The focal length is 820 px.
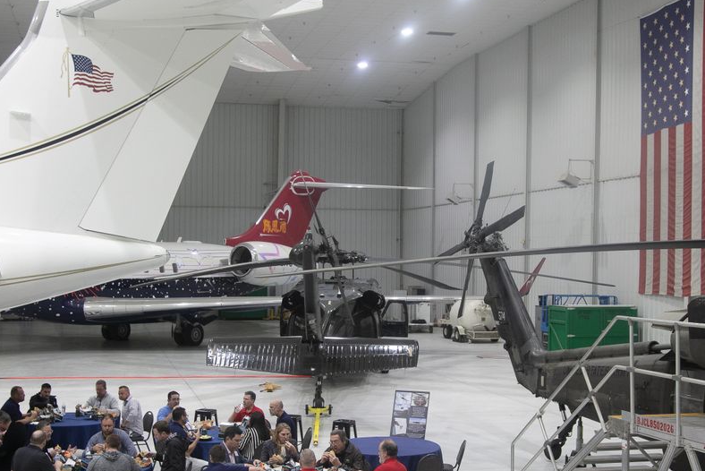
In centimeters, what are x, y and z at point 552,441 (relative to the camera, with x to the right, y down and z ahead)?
(237, 245, 984)

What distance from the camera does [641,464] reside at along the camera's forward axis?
1083cm

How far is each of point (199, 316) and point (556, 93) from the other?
483 inches

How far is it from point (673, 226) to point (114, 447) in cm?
1455

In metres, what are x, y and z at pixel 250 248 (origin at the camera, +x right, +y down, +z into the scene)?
(-2.72, 0.35, 21.89)

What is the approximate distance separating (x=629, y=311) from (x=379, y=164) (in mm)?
18203

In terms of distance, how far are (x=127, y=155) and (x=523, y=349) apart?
689 centimetres

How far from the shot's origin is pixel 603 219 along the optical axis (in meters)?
21.4

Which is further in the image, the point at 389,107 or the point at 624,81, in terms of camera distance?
the point at 389,107

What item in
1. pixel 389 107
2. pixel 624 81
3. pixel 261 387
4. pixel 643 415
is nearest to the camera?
pixel 643 415

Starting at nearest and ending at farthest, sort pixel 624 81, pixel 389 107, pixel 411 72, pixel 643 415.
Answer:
pixel 643 415, pixel 624 81, pixel 411 72, pixel 389 107

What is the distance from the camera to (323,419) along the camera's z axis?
533 inches

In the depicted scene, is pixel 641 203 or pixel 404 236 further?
pixel 404 236

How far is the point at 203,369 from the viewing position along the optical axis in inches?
788

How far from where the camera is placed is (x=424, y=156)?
111 feet

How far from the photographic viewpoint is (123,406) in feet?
35.7

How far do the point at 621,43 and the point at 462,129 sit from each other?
9.36m

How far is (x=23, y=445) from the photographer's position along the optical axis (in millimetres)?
8993

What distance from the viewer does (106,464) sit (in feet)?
25.2

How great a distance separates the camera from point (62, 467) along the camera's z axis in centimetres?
808

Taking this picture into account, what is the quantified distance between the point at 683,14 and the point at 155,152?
15.5 m

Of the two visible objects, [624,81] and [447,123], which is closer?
[624,81]

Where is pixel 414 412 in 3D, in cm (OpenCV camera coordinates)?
(81, 230, 1073)
